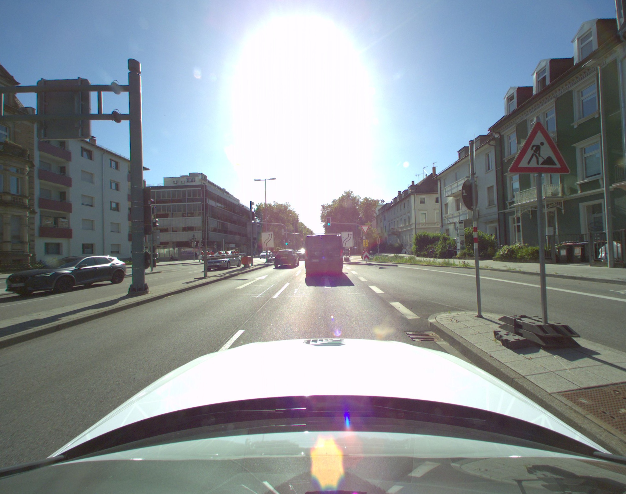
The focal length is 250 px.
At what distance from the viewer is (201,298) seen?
7.99 metres

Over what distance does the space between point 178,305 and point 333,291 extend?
4643 millimetres

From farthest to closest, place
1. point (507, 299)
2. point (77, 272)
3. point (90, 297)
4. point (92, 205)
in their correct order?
point (92, 205), point (77, 272), point (90, 297), point (507, 299)

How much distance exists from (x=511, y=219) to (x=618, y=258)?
1309cm

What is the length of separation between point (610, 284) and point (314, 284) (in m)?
9.28

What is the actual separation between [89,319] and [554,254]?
62.9ft

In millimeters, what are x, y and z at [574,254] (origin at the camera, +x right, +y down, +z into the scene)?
(13961, 395, 12867)

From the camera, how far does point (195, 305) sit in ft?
22.9

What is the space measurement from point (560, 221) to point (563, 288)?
15.0 m

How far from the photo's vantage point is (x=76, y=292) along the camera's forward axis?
11066 mm

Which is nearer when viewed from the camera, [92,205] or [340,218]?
[92,205]

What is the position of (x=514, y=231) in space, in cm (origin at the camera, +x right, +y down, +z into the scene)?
(1811, -142, 2180)

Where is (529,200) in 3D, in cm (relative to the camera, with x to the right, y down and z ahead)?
(1645, -352, 1842)

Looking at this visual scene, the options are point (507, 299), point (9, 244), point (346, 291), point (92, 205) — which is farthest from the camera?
point (92, 205)

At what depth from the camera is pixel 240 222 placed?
263 ft

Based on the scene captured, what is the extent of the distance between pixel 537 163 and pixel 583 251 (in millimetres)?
15051

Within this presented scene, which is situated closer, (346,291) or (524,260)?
(346,291)

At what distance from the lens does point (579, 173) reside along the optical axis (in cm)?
1574

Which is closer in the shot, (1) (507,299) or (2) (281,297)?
(1) (507,299)

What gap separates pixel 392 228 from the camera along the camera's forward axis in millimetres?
57052

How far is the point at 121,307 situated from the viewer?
21.0ft

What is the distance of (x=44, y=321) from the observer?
5.12 m

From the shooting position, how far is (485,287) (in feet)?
25.8
